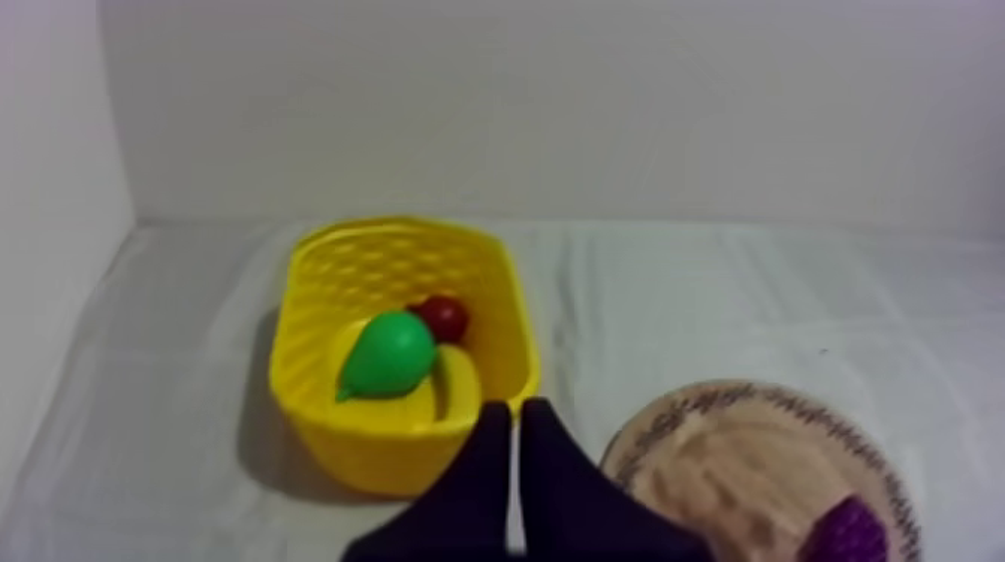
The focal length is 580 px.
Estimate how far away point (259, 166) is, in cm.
67.8
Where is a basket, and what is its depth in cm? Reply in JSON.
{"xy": [371, 263], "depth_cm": 53.5}
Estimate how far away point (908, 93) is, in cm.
66.9
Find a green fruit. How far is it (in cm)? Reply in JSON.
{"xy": [392, 356], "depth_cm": 49.2}
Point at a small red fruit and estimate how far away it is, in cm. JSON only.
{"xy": [441, 311], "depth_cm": 54.5}
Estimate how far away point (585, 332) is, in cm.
59.7
